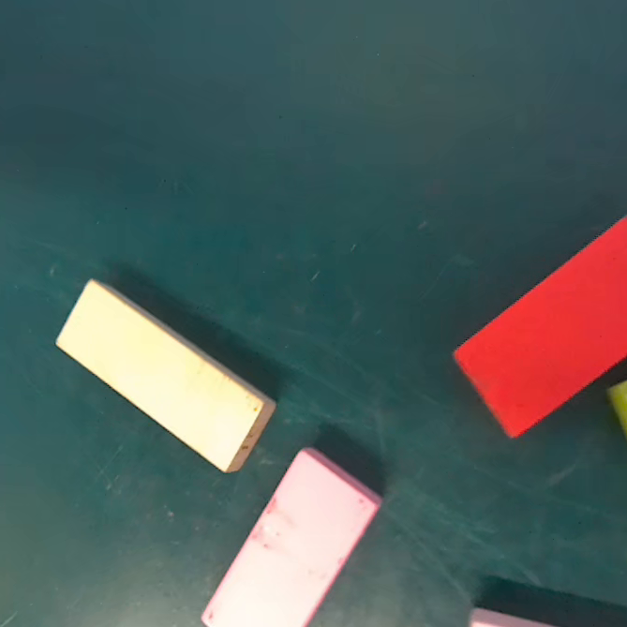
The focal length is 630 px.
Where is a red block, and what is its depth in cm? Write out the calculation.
Position in the image: (615, 295)
Opposite edges: (540, 283), (606, 370)
Apparent size = √((606 - 540)² + (370 - 283)²) = 109 px
Physical size ≈ 2.9 cm
Depth = focal length × physical size / apparent size = 630 × 2.9 / 109 = 16.8 cm
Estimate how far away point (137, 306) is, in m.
0.224
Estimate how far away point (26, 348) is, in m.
0.234
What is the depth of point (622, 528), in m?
0.185
